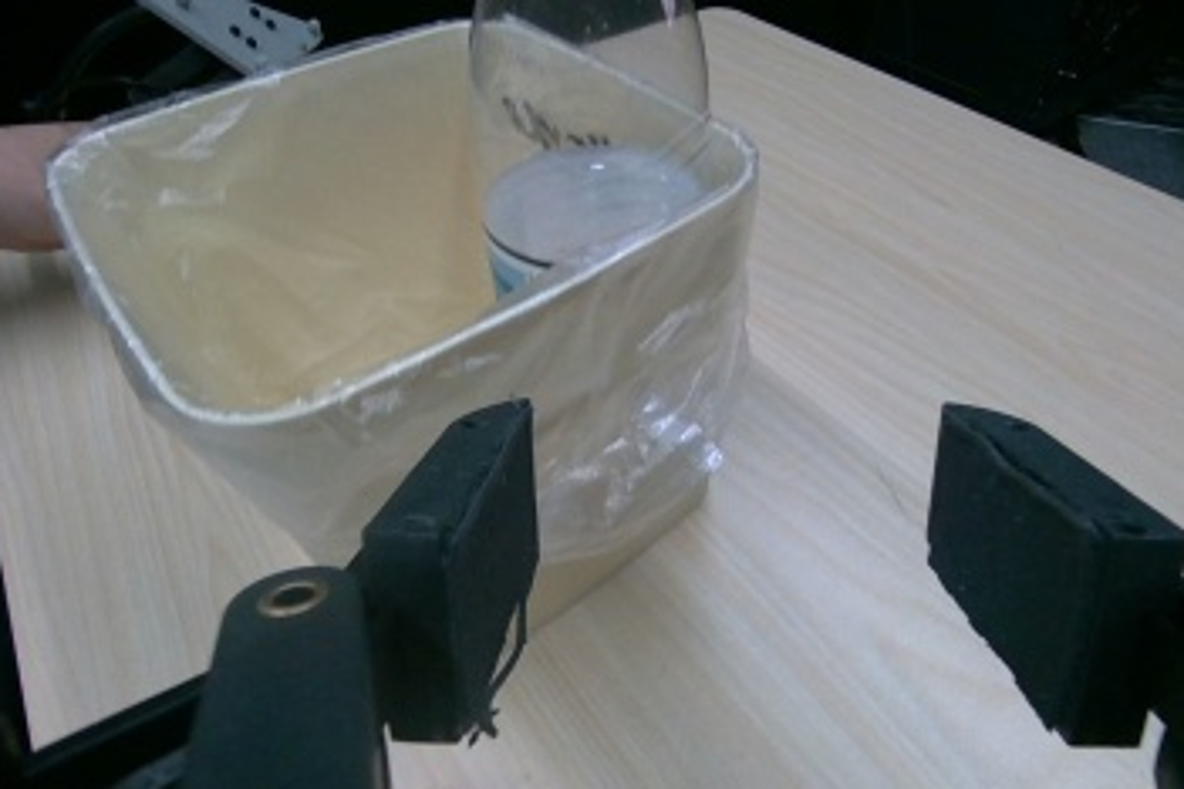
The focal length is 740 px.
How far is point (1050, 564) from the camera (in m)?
0.075
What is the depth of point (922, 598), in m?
0.267
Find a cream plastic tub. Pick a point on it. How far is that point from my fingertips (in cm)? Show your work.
Where the fingertips would meet: pixel (728, 446), depth ~ 11.2 cm
Cream plastic tub: pixel (271, 224), depth ~ 26.1 cm
Forward = object depth - fingertip depth = 26.1 - 11.2 = 14.9 cm
Right of the fingertips ~ -15.1 cm
Down from the fingertips ~ -7.1 cm
Total distance = sqrt(forward**2 + right**2 + down**2) = sqrt(14.9**2 + (-15.1)**2 + (-7.1)**2) = 22.4 cm
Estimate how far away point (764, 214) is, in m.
0.435
